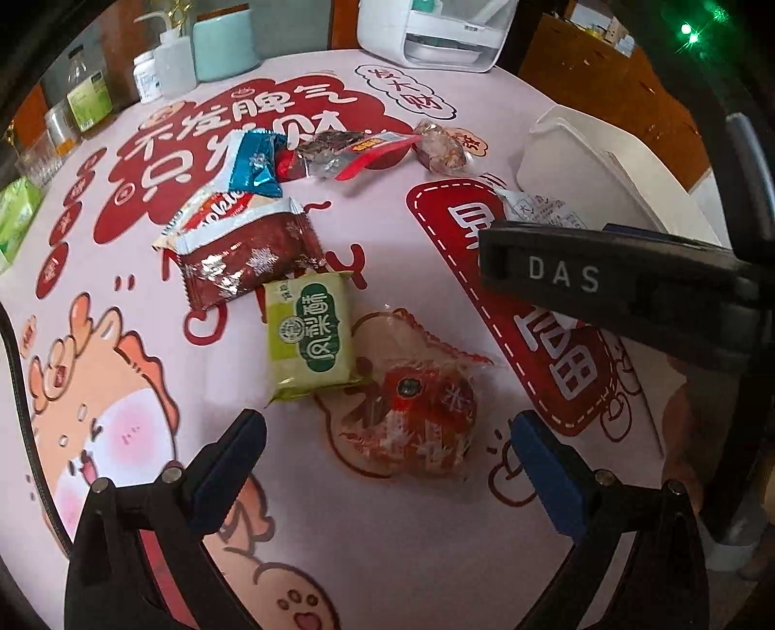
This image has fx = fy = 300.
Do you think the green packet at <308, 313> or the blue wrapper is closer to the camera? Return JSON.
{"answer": "green packet"}
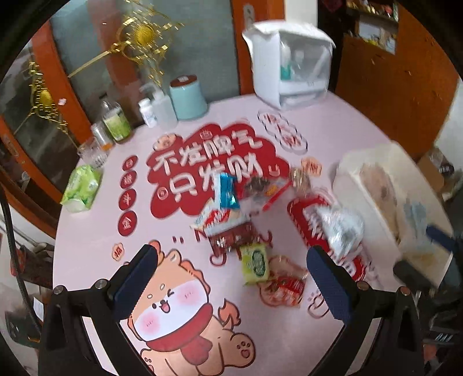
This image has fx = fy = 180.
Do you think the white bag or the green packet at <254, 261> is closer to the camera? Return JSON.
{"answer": "green packet"}
